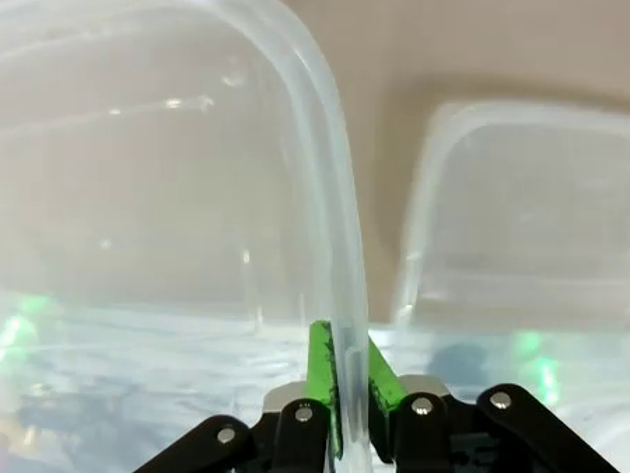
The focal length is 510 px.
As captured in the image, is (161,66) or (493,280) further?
(493,280)

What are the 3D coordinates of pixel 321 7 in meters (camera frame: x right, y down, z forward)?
(0.003, -0.147, 0.305)

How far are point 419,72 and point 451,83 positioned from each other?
0.078ft

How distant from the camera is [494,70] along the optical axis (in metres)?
0.321

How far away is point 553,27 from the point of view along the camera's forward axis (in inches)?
11.95

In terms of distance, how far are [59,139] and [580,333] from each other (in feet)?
1.539

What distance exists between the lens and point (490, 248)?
0.388 meters

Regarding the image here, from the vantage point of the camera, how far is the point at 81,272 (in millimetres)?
358

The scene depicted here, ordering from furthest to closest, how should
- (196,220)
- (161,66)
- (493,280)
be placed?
(493,280) → (196,220) → (161,66)

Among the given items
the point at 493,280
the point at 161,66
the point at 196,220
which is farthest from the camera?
the point at 493,280

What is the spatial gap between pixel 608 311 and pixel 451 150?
0.230 meters

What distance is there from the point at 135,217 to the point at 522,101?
0.931 ft

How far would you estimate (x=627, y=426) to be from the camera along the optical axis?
45.0 centimetres

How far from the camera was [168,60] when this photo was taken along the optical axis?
30.0cm

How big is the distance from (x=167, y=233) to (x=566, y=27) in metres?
0.313

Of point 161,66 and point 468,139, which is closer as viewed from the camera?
point 161,66

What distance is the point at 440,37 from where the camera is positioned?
312 mm

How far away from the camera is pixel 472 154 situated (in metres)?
0.351

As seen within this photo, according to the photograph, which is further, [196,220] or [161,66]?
[196,220]

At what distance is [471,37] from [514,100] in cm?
5.5

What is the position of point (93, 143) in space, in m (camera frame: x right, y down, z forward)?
(-0.152, -0.063, 0.322)

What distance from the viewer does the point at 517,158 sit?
351 millimetres

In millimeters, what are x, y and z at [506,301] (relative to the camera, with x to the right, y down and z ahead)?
(163, 56, 411)
